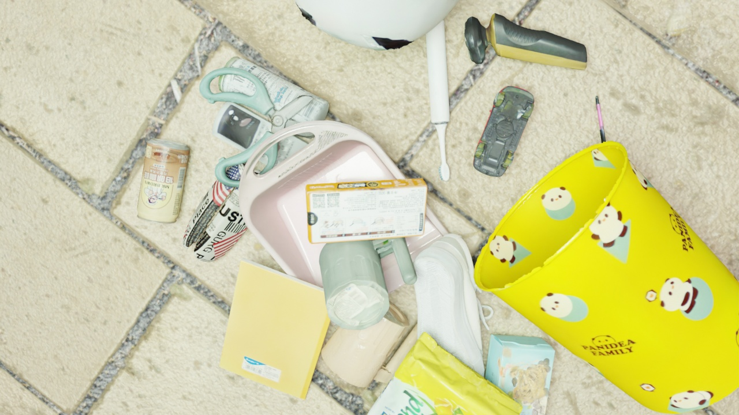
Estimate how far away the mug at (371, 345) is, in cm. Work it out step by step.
Opposite edges: (394, 304), (339, 377)
Real size parallel to the image plane ≈ 13.0 cm
Apparent size = √((394 − 339)² + (377 − 304)²) = 91 px
Focal length ≈ 530 px
Distance from the camera = focal length × real size / apparent size = 530 × 13.0 / 91 = 75.7 cm
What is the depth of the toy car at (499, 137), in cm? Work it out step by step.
Opposite edges: (520, 88), (485, 173)
Real size parallel to the image plane ≈ 12.4 cm
Apparent size = √((520 − 485)² + (173 − 88)²) = 92 px
Distance from the camera = focal length × real size / apparent size = 530 × 12.4 / 92 = 71.4 cm
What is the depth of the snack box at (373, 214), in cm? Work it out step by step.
Opposite edges: (306, 214), (426, 207)
Real size parallel to the image plane ≈ 15.3 cm
Apparent size = √((426 − 306)² + (214 − 207)²) = 120 px
Distance from the camera = focal length × real size / apparent size = 530 × 15.3 / 120 = 67.6 cm
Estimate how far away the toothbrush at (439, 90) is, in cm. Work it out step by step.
Opposite edges: (434, 27), (444, 181)
Real size parallel to the image plane ≈ 21.1 cm
Apparent size = √((444 − 434)² + (181 − 27)²) = 154 px
Distance from the camera = focal length × real size / apparent size = 530 × 21.1 / 154 = 72.6 cm
